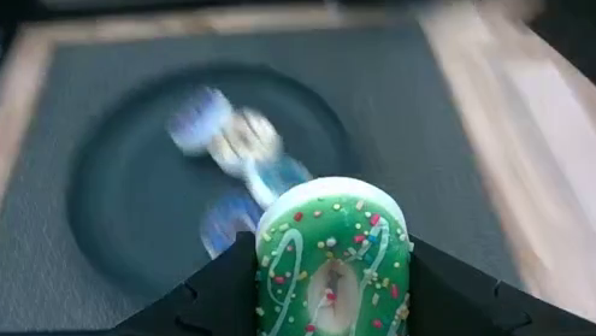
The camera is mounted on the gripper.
Camera-to-pixel 277,153 range? [inches] -> 10.3 inches.
Camera-to-pixel 577,107 range? [inches] -> 12.5 inches.
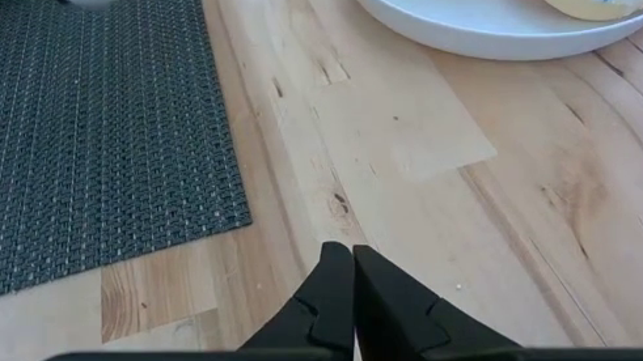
Camera-to-pixel 417,42 range? [inches] -> 9.3 inches.
Camera-to-pixel 288,317 range? [inches] -> 2.7 inches.
